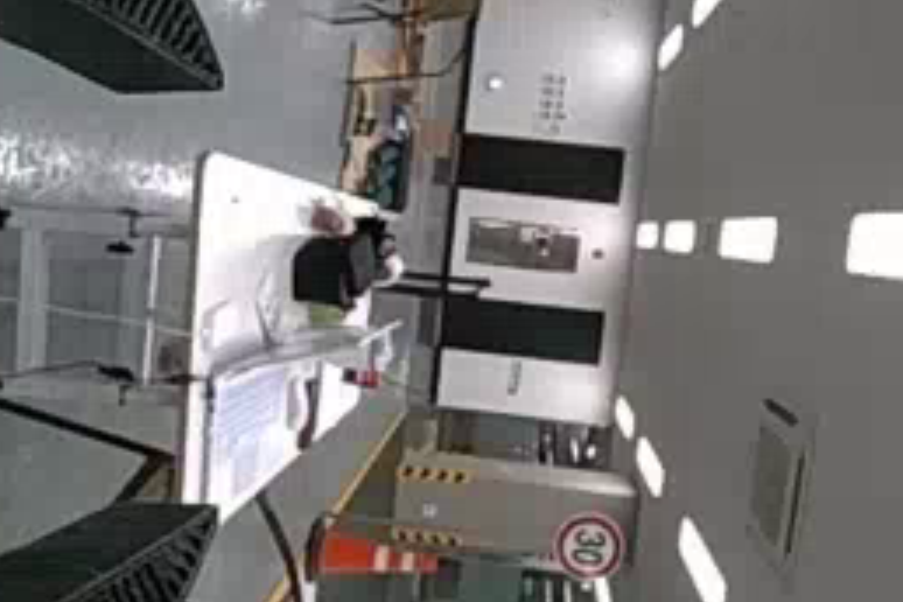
Query: A point one quarter of the way from the traffic cone toward the round red-rimmed sign lies on which side of the traffic cone, right or left?
Result: Right
Query: If a scanner read the photo column by column starting from the right, which would it reach first: the traffic cone or the round red-rimmed sign?
Result: The round red-rimmed sign
